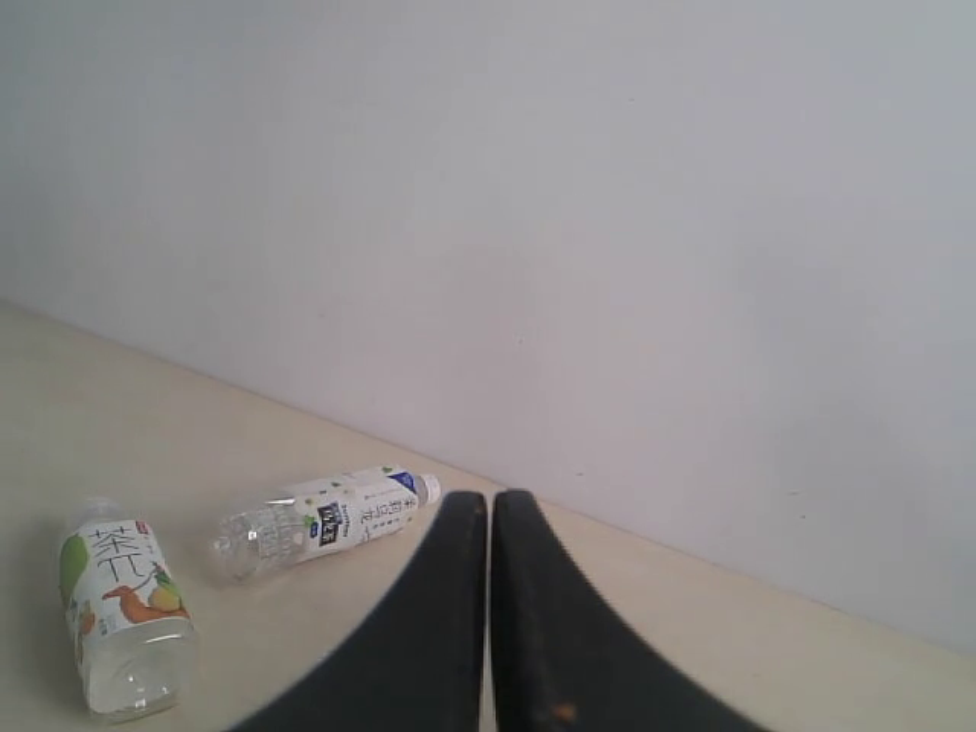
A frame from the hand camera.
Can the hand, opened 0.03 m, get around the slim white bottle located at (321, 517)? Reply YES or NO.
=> NO
